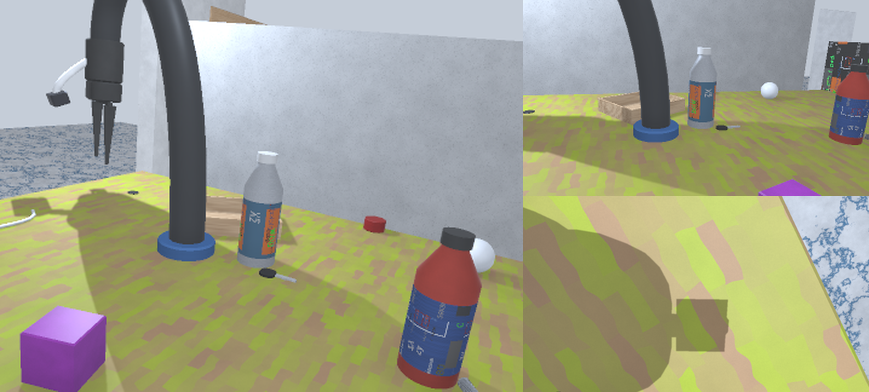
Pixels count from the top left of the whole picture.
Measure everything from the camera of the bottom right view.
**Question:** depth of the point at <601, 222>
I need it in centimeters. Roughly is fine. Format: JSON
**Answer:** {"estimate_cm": 17}

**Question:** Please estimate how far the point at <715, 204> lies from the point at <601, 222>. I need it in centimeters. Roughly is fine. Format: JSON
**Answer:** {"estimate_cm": 6}

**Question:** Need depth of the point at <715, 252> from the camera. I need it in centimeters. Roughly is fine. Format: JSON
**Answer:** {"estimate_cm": 18}

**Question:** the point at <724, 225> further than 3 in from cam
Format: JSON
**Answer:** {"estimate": true}

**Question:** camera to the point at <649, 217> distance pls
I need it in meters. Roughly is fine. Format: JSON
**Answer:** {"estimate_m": 0.17}

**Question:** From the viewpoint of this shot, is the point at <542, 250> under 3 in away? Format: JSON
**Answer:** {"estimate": false}

